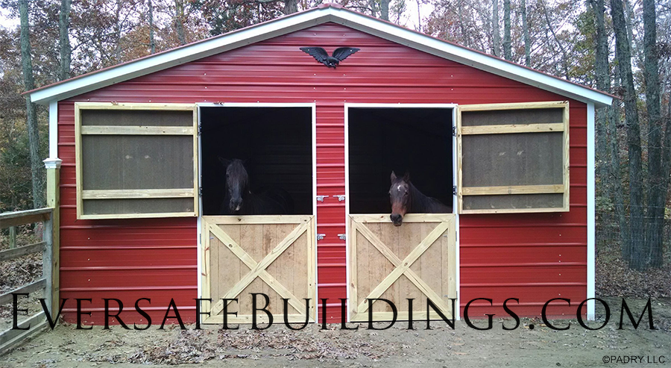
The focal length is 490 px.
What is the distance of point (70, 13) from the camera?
16562 mm

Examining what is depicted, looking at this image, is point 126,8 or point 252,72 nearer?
point 252,72

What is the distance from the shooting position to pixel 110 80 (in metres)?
5.68

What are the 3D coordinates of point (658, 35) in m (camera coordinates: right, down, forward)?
(10.84, -4.97, 16.36)

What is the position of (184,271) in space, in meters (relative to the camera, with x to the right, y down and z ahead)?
(-1.80, 1.04, 5.83)

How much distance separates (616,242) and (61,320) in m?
9.06

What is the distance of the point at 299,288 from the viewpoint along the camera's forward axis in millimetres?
5883

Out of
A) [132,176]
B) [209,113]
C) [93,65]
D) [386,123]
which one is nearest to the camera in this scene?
[132,176]

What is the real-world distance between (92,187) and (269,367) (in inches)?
115

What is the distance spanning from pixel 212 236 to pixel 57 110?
2310 mm

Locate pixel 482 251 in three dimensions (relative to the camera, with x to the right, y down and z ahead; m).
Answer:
(1.81, 0.83, 6.00)

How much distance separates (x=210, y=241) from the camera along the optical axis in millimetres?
5824

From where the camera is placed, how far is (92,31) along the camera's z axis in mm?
17234

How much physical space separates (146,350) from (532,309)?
4.48 meters

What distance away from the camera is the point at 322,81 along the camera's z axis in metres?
5.91

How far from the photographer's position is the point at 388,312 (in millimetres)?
5922

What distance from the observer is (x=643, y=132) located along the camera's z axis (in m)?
12.5

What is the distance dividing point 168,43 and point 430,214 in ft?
61.2

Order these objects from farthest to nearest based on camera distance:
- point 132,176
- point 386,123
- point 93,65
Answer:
1. point 93,65
2. point 386,123
3. point 132,176

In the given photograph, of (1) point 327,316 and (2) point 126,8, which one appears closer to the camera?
(1) point 327,316

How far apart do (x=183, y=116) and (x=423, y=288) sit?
351 cm

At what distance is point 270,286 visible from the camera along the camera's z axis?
5.87 metres

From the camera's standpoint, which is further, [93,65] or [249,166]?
[93,65]
